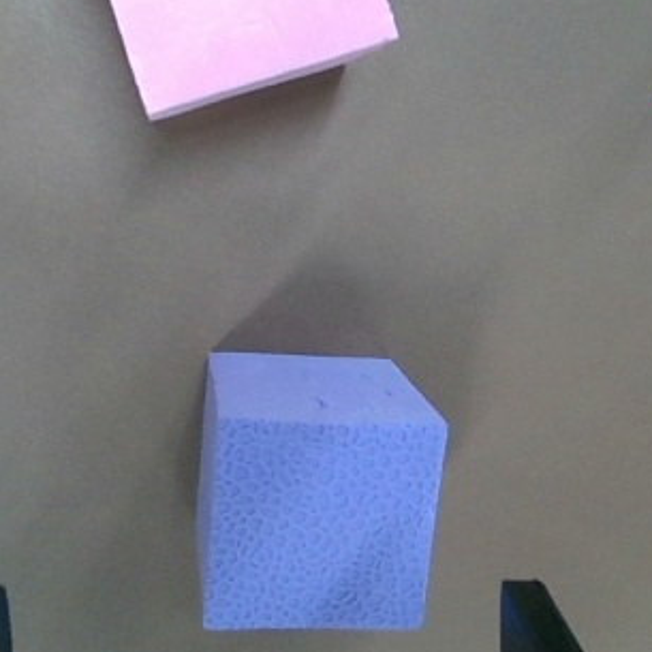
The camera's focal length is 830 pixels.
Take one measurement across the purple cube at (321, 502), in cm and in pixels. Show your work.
Physical size ≈ 8.2 cm
Endpoints: (315, 630), (328, 354)
Size in the image = √((328 - 315)² + (630 - 354)²) = 276 px
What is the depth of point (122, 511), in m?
0.27
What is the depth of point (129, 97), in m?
0.24
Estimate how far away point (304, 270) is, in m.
0.26
